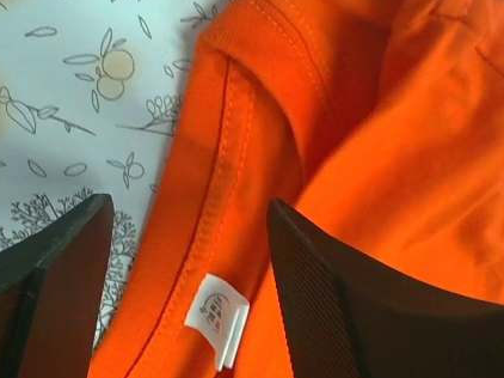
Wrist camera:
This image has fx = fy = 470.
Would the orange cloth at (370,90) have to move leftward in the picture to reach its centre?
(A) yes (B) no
(A) yes
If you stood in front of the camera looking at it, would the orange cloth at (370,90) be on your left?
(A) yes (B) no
(A) yes
